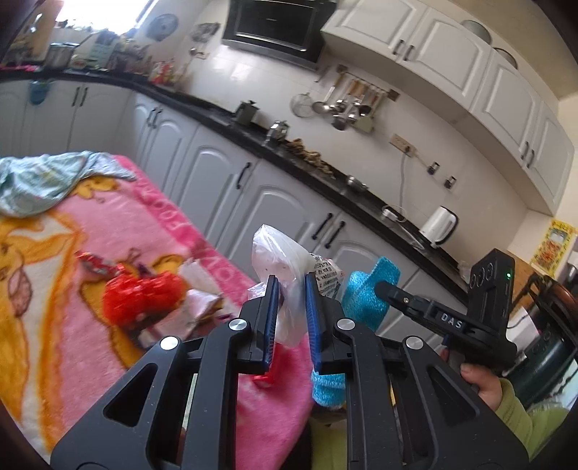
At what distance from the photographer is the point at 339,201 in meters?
0.812

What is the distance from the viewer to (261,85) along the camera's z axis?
4.414 ft

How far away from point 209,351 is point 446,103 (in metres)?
1.369

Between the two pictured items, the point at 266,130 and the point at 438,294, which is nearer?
the point at 438,294

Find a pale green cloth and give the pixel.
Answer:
(43,181)

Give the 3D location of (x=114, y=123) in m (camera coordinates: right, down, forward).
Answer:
(-1.263, -0.770, 1.101)

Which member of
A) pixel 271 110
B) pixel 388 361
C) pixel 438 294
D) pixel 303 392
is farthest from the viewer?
pixel 271 110

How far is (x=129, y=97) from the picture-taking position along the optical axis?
1.073m

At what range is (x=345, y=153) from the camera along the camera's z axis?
1.286m

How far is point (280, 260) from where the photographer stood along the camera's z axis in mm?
125

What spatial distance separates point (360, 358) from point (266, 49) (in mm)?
1740

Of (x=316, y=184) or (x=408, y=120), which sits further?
(x=408, y=120)

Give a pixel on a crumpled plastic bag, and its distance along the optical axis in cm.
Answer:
[278,260], 12.6 cm

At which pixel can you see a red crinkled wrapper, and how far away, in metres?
(141, 297), 0.207 metres

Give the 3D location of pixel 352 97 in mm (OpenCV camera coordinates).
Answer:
(399, -826, 1175)

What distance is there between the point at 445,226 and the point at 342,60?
1.217 metres

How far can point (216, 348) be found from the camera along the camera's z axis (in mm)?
65

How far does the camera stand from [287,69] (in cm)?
126.0

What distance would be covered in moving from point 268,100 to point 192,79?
2.768 ft

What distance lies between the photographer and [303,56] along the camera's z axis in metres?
1.110
